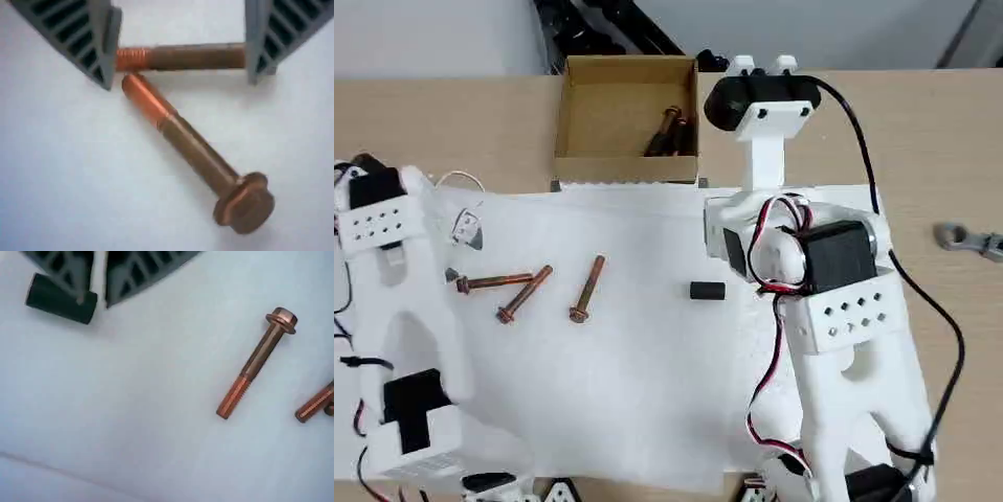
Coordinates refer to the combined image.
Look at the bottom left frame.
Estimate depth: pixel (284,494). [centimeters]
24.1 cm

What's the distance from my viewpoint to pixel (283,491), in centimeters?
24.1 cm

How far away does pixel (295,482) sit from the point where this was shot, in centimeters?
24.2 cm

